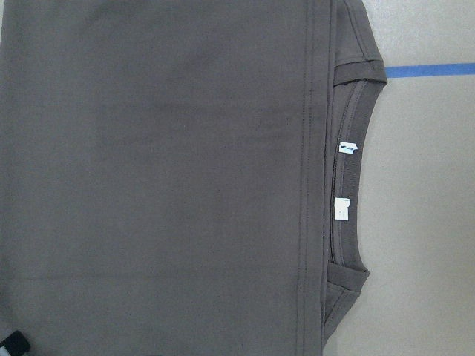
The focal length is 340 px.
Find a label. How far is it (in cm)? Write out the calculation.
Position in the image: (342, 203)
Opposite edges: (342, 198), (342, 219)
Apparent span = 219 − 198 = 21 px
Physical span ≈ 1.9 cm
Distance from the camera = focal length × physical span ÷ apparent span = 340 × 1.9 ÷ 21 = 30.8 cm
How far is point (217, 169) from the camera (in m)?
0.316
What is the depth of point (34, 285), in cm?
33.5
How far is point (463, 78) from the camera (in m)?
0.293
